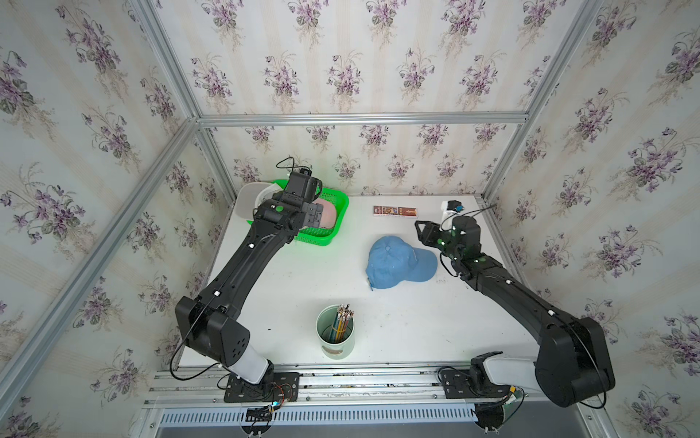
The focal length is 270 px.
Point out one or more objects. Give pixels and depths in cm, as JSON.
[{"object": "green pencil cup", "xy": [338, 351], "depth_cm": 72.5}, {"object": "coloured pencils bundle", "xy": [345, 313], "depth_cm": 69.9}, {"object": "aluminium mounting rail", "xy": [366, 385], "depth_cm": 75.8}]
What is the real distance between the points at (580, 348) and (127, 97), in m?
1.128
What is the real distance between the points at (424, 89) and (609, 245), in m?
0.715
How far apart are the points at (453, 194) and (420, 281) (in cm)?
52.1
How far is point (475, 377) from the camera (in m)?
0.669
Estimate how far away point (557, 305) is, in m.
0.882
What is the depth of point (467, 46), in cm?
82.6
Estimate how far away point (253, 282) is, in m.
0.484
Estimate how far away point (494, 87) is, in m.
0.916
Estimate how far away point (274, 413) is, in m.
0.706
